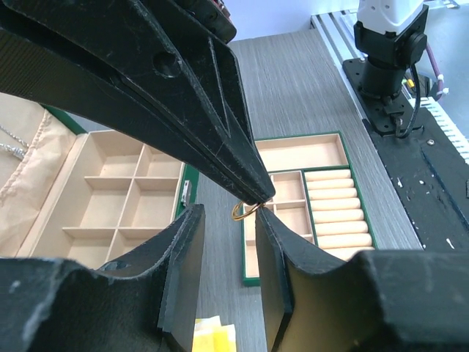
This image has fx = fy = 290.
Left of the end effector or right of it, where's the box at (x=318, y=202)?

Looks like right.

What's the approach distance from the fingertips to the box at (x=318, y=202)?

Around 13.0 centimeters to go.

